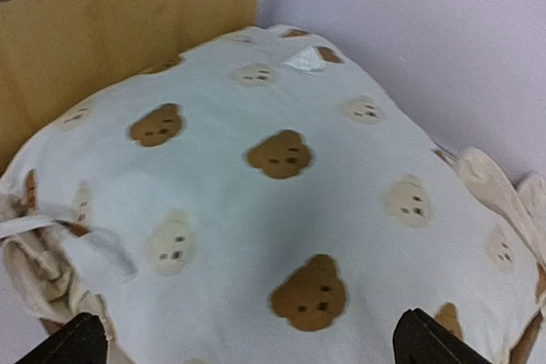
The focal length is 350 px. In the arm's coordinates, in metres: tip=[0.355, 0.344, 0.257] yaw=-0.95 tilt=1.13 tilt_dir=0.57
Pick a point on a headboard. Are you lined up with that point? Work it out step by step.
Headboard: at (114, 12)
Spot straight below the gripper: (235, 359)
Offset right in the image ≈ -0.114 m
Offset up in the image ≈ 0.261 m
Image right, in the arm's axes = (cos(yaw), sin(yaw)) = (cos(-0.95), sin(-0.95)) = (0.582, -0.813)
Image up, in the arm's axes = (-sin(yaw), cos(yaw)) = (0.813, 0.582)
Move = offset right × image right + offset up × image up = -0.114 × (0.582, -0.813) + 0.261 × (0.813, 0.582) = (0.146, 0.245) m
Goal = tip + move = (0.355, 0.344) + (0.146, 0.245) = (0.501, 0.589) m
Length of the move = √(0.146² + 0.245²) = 0.285 m
Lined up (within 0.02 m)? 0.285 ≥ 0.02, so no
